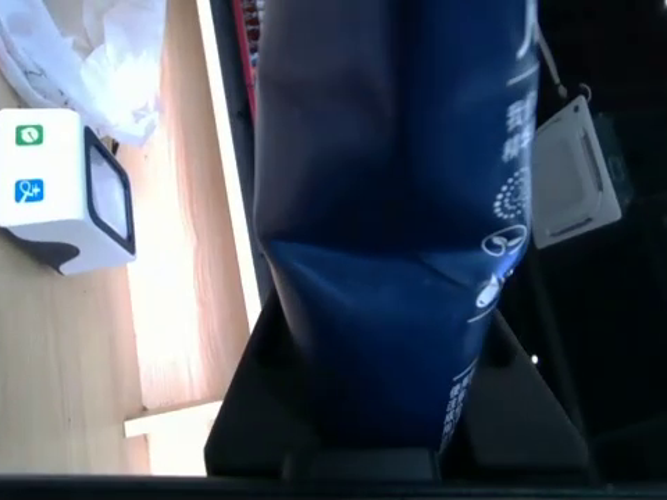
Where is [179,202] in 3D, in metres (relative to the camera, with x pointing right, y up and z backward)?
(-0.236, 0.073, -0.709)

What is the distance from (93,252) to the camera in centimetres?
37.7

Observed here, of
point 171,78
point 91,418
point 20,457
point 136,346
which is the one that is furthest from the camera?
point 171,78

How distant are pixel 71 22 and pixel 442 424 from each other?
0.62 meters

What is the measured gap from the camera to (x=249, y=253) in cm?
58.9

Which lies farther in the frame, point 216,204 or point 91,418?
point 216,204

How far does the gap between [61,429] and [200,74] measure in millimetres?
596

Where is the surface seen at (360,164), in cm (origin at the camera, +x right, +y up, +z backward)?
(0.3, 0.9, -5.1)

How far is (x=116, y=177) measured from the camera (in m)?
0.41

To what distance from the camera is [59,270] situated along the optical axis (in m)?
0.39

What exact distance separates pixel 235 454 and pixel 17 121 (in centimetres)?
36.6

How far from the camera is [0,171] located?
12.54 inches

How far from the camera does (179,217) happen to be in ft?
2.31

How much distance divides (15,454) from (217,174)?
499mm

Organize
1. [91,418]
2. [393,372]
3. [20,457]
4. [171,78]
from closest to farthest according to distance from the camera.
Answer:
[393,372] < [20,457] < [91,418] < [171,78]

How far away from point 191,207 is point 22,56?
364mm

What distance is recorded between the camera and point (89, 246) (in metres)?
0.36

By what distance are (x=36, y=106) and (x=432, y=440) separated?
0.44m

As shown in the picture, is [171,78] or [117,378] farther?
[171,78]

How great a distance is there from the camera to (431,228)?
0.05 m

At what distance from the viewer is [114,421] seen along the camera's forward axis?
0.49 meters

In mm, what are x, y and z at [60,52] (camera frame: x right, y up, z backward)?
(-228, 165, -384)

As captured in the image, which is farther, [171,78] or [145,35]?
[171,78]
